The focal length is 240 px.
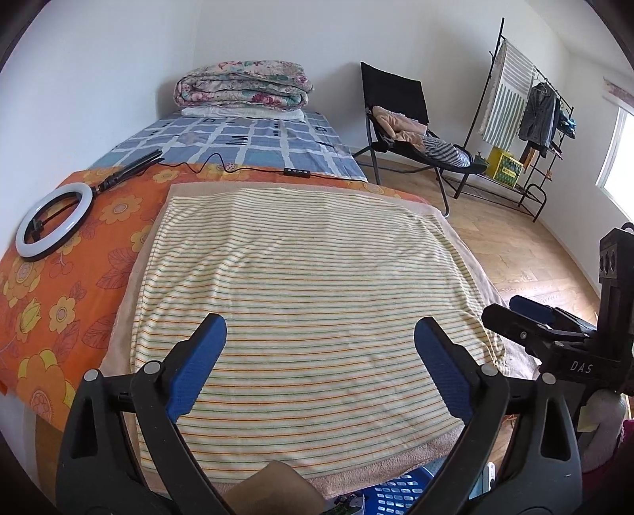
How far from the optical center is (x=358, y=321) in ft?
1.006

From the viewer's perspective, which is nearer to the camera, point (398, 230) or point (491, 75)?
point (398, 230)

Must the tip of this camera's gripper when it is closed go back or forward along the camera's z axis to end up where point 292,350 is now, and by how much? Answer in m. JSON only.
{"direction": "forward", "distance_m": 0.126}

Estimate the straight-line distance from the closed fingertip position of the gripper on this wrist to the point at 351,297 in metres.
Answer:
0.210

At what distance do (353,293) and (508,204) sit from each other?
2691 mm

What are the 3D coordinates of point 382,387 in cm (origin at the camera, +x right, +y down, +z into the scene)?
(7.4, 15.7, 24.2)

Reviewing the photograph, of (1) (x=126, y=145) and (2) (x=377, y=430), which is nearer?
(2) (x=377, y=430)

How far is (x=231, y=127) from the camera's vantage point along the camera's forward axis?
945mm

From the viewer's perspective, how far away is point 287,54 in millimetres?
1306

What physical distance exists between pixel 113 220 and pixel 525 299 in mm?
654

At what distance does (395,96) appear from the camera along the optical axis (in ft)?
4.649

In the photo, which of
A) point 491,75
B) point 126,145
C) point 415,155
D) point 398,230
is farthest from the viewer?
point 491,75

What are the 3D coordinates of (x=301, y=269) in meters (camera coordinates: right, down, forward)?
(-0.023, 0.028, 0.348)

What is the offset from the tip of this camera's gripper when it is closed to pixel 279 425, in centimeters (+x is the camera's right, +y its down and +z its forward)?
(-3.8, 13.7, 6.2)

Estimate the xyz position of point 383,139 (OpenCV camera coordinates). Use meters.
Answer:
(0.349, -0.585, 1.171)

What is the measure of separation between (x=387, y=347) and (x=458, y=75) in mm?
2272

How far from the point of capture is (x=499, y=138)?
144.1cm

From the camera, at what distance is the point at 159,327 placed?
0.755ft

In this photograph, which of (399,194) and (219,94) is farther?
(219,94)

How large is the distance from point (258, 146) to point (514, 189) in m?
2.326

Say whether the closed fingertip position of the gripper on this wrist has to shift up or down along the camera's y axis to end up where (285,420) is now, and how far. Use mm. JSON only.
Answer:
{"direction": "down", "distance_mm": 134}

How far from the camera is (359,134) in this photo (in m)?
1.759

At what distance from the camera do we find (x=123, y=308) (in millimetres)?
232

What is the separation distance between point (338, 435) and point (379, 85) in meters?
1.836

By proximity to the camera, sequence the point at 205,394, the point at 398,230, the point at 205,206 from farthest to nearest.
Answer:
the point at 398,230 → the point at 205,206 → the point at 205,394

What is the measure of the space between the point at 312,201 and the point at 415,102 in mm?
1571

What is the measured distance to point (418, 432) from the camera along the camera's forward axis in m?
0.201
